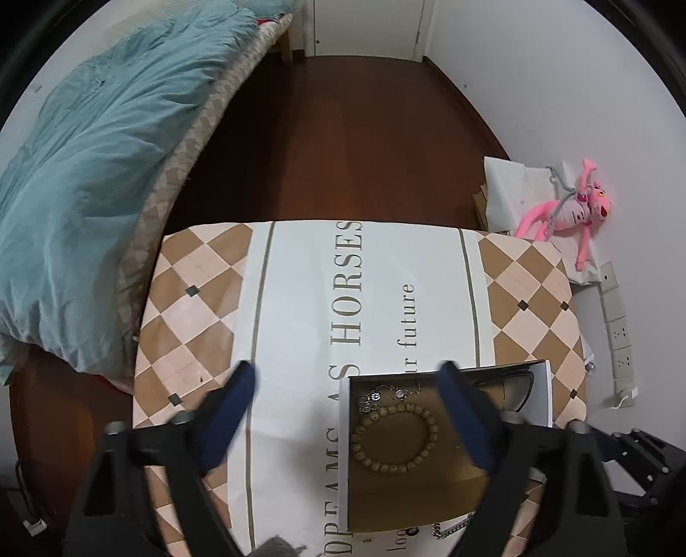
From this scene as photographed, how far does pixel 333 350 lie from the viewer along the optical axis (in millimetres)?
246

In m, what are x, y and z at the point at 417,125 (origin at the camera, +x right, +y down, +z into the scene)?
(0.364, -0.826, 1.090)

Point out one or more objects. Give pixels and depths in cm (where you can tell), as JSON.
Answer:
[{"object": "teal duvet", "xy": [86, 172]}, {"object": "black wristband", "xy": [514, 391], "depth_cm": 21.1}, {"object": "silver beaded chain", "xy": [386, 391]}, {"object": "chunky silver chain", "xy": [454, 528]}, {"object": "wooden bead bracelet", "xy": [393, 436]}, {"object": "open cardboard box", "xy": [344, 450], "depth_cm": 15.1}]

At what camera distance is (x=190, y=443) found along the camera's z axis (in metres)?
0.060

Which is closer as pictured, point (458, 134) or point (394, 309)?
point (394, 309)

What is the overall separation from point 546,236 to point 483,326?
2.008ft

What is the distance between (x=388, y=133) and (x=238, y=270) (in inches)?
42.85

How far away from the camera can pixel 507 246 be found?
0.979 ft

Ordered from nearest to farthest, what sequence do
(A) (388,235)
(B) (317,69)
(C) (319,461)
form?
(C) (319,461)
(A) (388,235)
(B) (317,69)

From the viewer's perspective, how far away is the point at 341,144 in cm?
99.6

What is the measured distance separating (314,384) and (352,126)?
1184mm

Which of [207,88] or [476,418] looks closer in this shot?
[476,418]

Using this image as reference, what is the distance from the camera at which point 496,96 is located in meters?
0.857

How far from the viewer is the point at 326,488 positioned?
196 millimetres

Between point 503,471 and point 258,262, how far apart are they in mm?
276

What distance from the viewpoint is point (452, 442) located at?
0.695ft

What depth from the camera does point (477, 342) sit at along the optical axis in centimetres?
25.2

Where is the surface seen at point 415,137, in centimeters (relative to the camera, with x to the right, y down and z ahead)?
(33.3, -71.6, 104.6)
